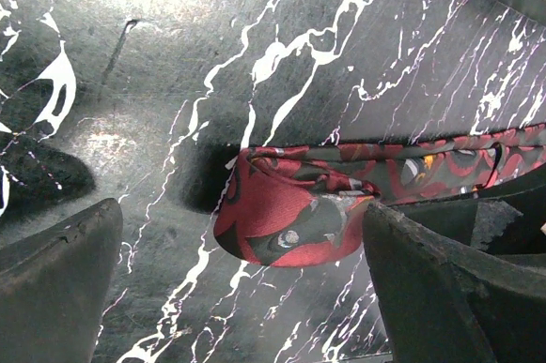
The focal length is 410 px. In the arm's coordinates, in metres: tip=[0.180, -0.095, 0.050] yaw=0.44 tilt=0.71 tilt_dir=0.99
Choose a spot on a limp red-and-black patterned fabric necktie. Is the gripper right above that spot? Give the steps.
Limp red-and-black patterned fabric necktie: pixel (303, 189)
Spot straight below the gripper: (187, 162)
Gap right in the picture ≈ 0.032 m
Gap up in the picture ≈ -0.005 m
Picture right, in the arm's axes = (cos(yaw), sin(yaw)) = (cos(0.44), sin(0.44)) = (0.905, 0.426)
Picture up, in the arm's axes = (-sin(yaw), cos(yaw)) = (-0.426, 0.905)
Move = gap right · picture right + gap up · picture up = 0.032 · (0.905, 0.426) + (-0.005) · (-0.426, 0.905) = (0.031, 0.009) m
Target = tip + move = (0.180, -0.095) + (0.031, 0.009) = (0.211, -0.086) m
Length of the move = √(0.031² + 0.009²) = 0.032 m
Lined up (within 0.02 m)? 0.032 ≥ 0.02, so no
